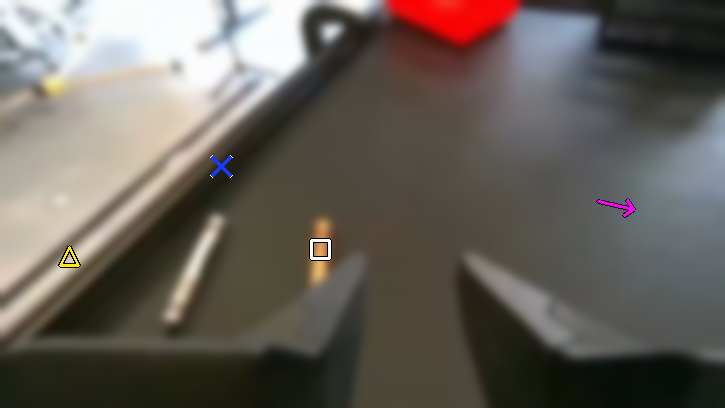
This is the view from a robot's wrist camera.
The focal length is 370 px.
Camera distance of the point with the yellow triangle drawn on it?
138.0cm.
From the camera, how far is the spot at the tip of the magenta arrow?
23.9cm.
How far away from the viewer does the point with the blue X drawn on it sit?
29.7cm.
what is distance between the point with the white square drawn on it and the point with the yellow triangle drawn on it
159.6cm.
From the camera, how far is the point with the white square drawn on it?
23.3cm.
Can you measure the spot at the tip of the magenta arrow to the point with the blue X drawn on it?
30.1cm.
